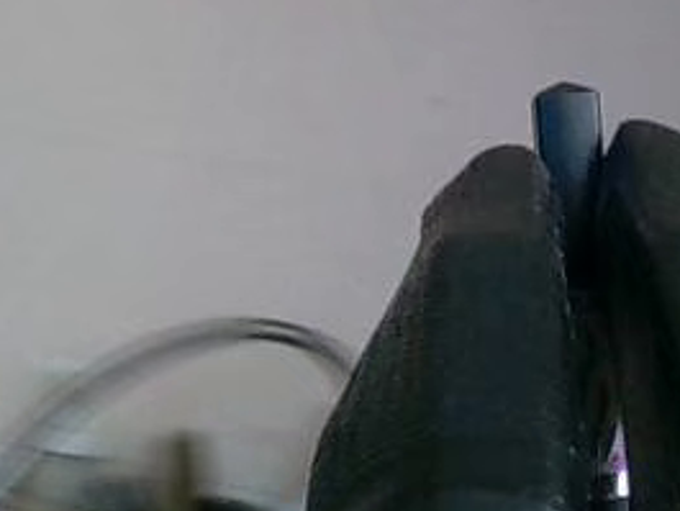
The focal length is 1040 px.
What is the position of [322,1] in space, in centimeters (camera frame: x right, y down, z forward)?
(-1.6, -21.4, 86.7)

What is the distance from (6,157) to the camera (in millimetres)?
912

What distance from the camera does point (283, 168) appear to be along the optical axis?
2.816 ft

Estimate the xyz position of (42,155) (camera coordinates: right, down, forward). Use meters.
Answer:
(-0.246, -0.086, 0.906)

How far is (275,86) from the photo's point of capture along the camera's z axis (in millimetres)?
867

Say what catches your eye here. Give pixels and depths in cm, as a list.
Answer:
- thin dark utensil (565,127): 9.4 cm

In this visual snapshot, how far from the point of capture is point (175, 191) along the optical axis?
0.877m

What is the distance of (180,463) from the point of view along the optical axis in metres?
0.784

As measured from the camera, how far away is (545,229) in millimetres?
76

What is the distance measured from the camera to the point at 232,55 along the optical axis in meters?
0.878

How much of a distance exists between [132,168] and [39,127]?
91 mm

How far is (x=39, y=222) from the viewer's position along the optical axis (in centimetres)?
90.0
